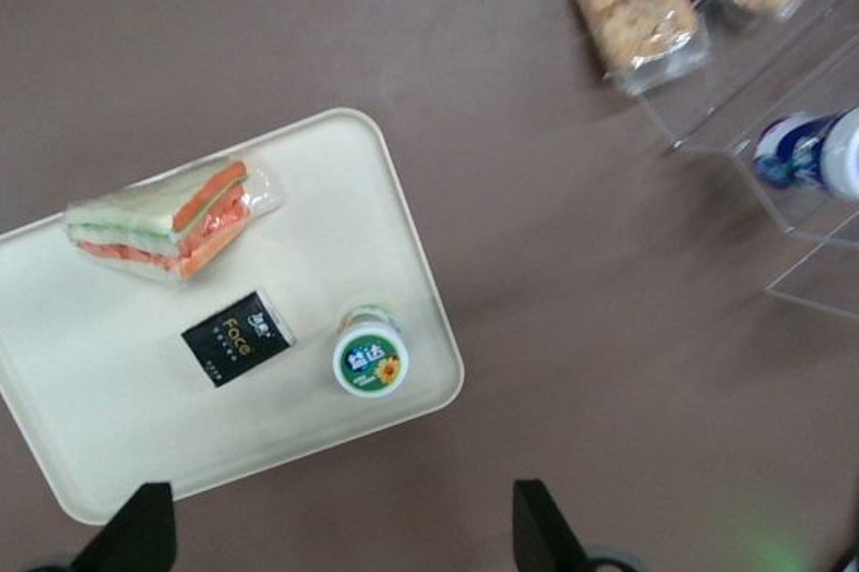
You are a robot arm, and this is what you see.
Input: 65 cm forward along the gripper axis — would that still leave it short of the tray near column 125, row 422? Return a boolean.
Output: false
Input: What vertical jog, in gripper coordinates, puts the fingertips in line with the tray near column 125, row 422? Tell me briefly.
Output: It's 11.1 cm down.
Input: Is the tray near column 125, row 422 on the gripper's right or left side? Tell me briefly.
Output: Left, that's it.
